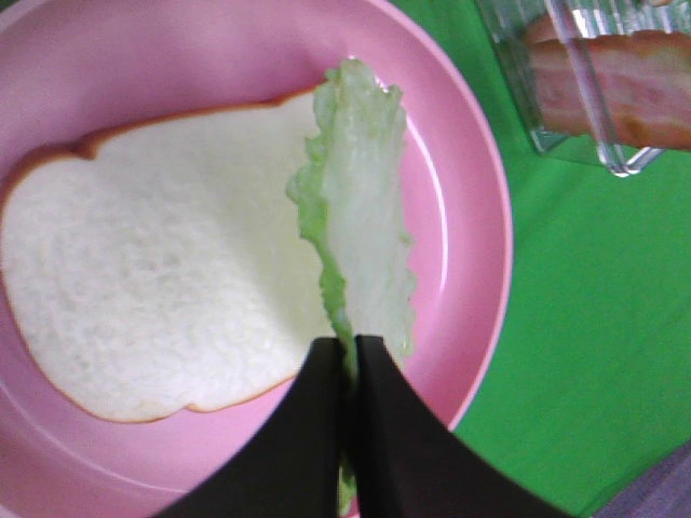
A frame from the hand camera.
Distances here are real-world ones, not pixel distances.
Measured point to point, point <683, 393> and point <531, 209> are 18.5 cm apart.
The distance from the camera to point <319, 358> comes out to 10.4 cm.
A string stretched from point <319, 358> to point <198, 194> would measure 8.8 cm.
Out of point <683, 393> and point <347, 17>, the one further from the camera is point <683, 393>.
